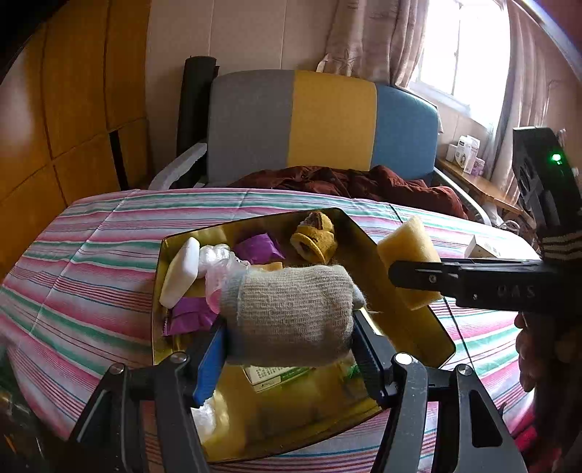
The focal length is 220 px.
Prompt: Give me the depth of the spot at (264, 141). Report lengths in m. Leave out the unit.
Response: 0.881

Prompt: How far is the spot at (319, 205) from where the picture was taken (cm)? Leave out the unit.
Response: 45.7

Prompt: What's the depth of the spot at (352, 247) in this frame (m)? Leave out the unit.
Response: 0.330

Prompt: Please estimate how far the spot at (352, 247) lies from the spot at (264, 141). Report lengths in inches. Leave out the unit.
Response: 29.9

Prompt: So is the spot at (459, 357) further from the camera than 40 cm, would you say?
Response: no

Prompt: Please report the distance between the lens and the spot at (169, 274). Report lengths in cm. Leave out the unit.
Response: 21.7

